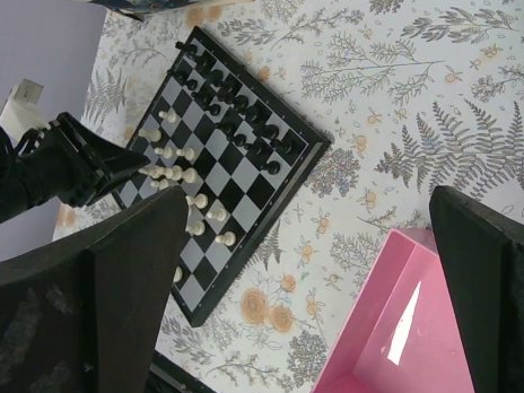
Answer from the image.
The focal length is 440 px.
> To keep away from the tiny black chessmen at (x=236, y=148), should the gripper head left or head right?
right
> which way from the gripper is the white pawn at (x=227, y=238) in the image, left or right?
left
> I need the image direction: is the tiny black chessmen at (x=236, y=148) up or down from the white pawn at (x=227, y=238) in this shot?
up
